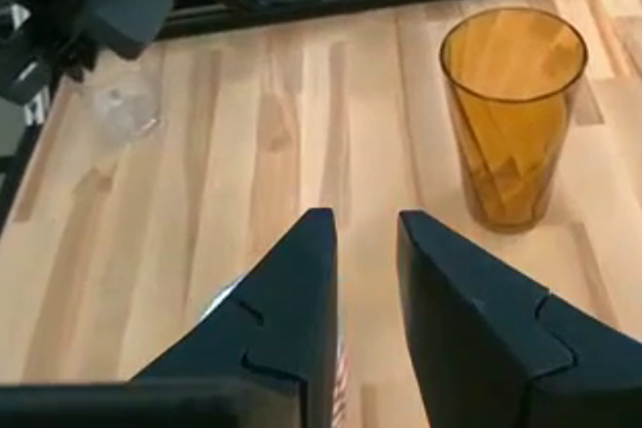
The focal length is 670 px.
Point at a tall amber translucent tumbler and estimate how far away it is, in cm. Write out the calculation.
Pixel: (511, 52)
Edges: (471, 210), (526, 9)
Size in the image = sqrt((526 - 471)**2 + (210 - 9)**2) = 208 px
Actual size ~ 15.4 cm
Distance from the camera = focal length * actual size / size in the image = 670 * 15.4 / 208 = 49.6 cm
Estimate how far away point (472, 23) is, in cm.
45.1
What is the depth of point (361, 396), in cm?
44.8
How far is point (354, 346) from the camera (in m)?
0.473
